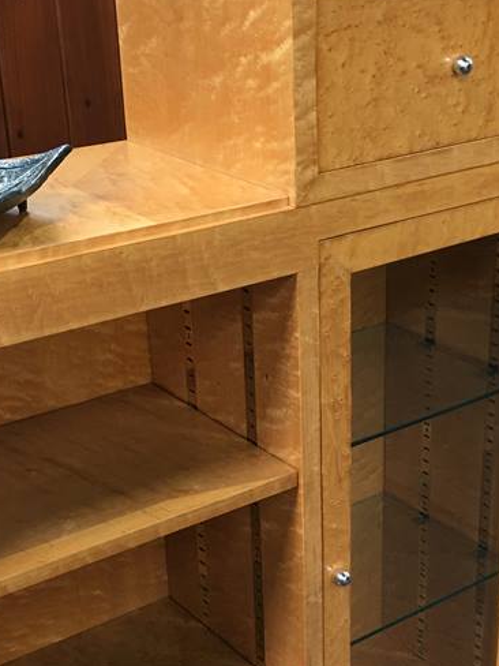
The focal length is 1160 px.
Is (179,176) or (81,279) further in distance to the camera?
(179,176)

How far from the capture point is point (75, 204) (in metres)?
1.20

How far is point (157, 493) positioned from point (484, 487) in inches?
21.0

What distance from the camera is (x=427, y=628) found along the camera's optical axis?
1.60 meters

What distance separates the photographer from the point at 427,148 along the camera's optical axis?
4.26 ft

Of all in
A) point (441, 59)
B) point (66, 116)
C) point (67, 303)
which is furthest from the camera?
point (66, 116)

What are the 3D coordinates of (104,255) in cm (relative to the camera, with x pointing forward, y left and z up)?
(110, 13, 7)

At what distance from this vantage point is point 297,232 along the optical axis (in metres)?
1.22

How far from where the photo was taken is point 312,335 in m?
1.27

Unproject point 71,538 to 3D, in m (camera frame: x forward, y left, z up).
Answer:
(1.19, 0.18, -0.21)

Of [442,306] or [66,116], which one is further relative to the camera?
[66,116]

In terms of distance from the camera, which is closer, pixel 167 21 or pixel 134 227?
pixel 134 227

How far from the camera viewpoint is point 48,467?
133 cm

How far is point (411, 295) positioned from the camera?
4.80ft

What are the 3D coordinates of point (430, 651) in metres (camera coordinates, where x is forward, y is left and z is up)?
(1.60, -0.26, -0.45)

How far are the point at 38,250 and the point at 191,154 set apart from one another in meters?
0.32

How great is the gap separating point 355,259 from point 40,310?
38 centimetres

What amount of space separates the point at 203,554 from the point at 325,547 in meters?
0.24

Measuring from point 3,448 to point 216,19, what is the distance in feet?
1.78

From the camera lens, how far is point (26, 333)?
3.50ft

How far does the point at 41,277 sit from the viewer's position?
1.06 meters

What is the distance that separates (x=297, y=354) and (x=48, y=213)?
30 cm

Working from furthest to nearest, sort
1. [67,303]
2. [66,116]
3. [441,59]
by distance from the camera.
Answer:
1. [66,116]
2. [441,59]
3. [67,303]
